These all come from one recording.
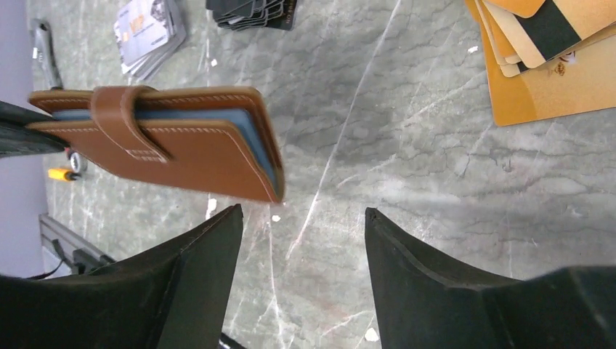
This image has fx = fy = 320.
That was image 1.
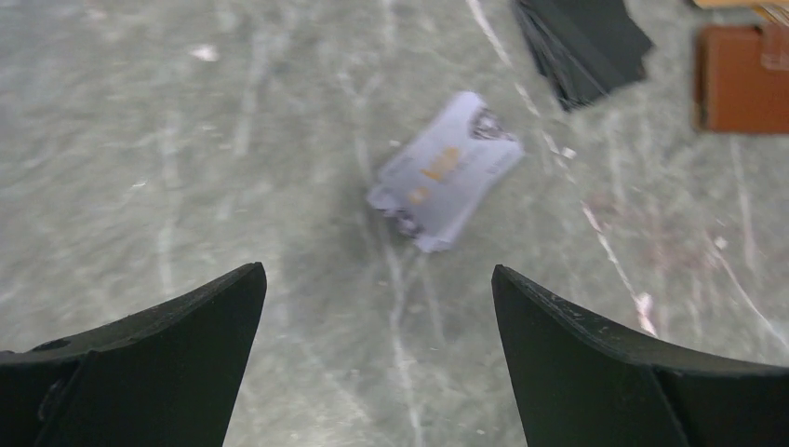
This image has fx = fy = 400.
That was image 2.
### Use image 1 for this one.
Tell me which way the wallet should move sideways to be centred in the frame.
right

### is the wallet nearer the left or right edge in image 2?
right

